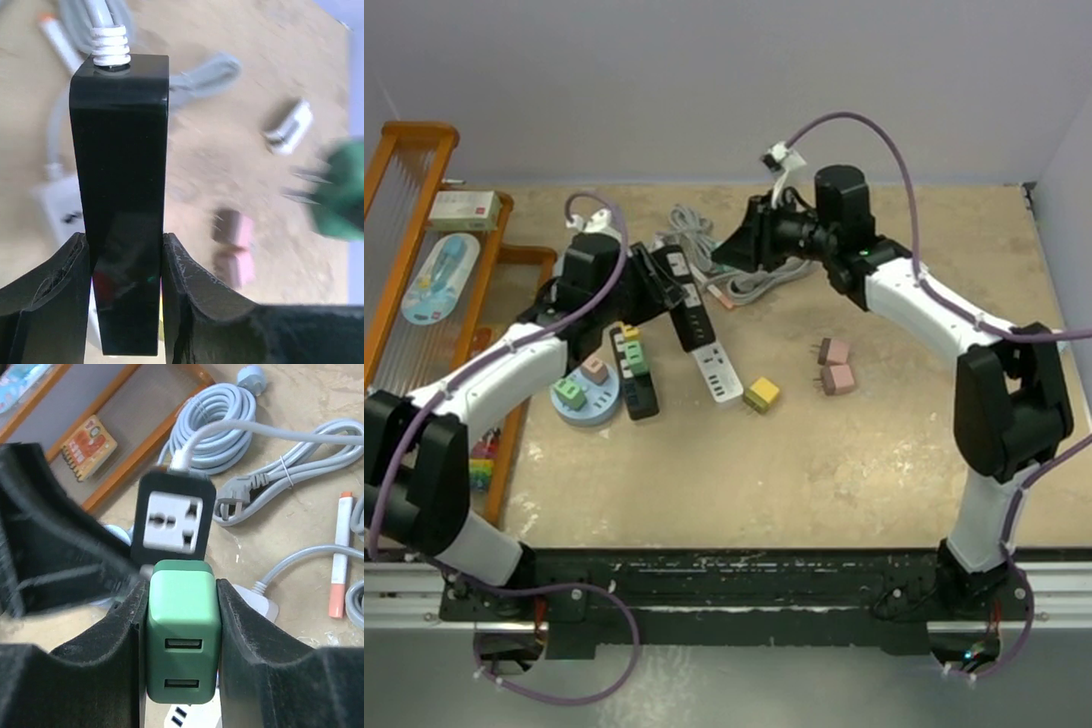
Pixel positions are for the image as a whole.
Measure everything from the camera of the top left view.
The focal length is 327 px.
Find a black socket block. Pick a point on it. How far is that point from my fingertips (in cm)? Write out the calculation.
Where the fingertips would meet: pixel (128, 240), depth ≈ 14.8 cm
Black socket block: pixel (120, 152), depth ≈ 10.8 cm
Ahead = object depth − fingertip depth = 10.8 − 14.8 = -4.0 cm
Right of the fingertips ≈ 0.0 cm
Down from the fingertips ≈ -3.6 cm
Total distance = √(ahead² + right² + down²) = √((-4.0)² + 0.0² + (-3.6)²) = 5.4 cm
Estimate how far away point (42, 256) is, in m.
0.270
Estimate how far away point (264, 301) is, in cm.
47.0
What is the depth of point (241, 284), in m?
0.389
